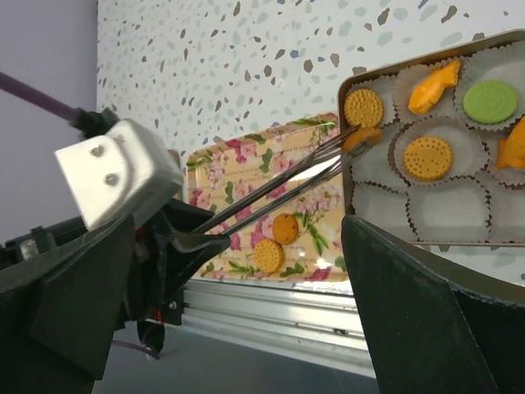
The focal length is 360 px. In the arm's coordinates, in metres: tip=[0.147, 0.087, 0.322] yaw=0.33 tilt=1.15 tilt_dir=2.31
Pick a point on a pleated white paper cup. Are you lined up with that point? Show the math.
Pleated white paper cup: pixel (448, 212)
Spot straight below the gripper: (432, 223)
Offset right in the picture ≈ 0.016 m
Offset up in the picture ≈ 0.012 m
Picture right, in the arm's axes = (cos(yaw), sin(yaw)) = (cos(0.33), sin(0.33)) = (0.946, 0.324)
Picture up, in the arm's axes = (-sin(yaw), cos(yaw)) = (-0.324, 0.946)
Move = offset right × picture right + offset up × picture up = 0.016 × (0.946, 0.324) + 0.012 × (-0.324, 0.946) = (0.011, 0.017) m
Goal = tip + move = (0.147, 0.087) + (0.011, 0.017) = (0.158, 0.104) m
Length of the move = √(0.011² + 0.017²) = 0.02025 m
Lined up (within 0.02 m)? 0.02025 ≥ 0.02, so no
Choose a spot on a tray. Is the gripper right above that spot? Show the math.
Tray: pixel (226, 170)
Spot straight below the gripper: (432, 223)
Offset right in the picture ≈ -0.303 m
Offset up in the picture ≈ 0.087 m
Picture right, in the arm's axes = (cos(yaw), sin(yaw)) = (cos(0.33), sin(0.33)) = (0.946, 0.324)
Picture up, in the arm's axes = (-sin(yaw), cos(yaw)) = (-0.324, 0.946)
Move = offset right × picture right + offset up × picture up = -0.303 × (0.946, 0.324) + 0.087 × (-0.324, 0.946) = (-0.315, -0.016) m
Goal = tip + move = (0.147, 0.087) + (-0.315, -0.016) = (-0.168, 0.071) m
Length of the move = √((-0.315)² + (-0.016)²) = 0.315 m
Lined up (within 0.02 m)? 0.315 ≥ 0.02, so no
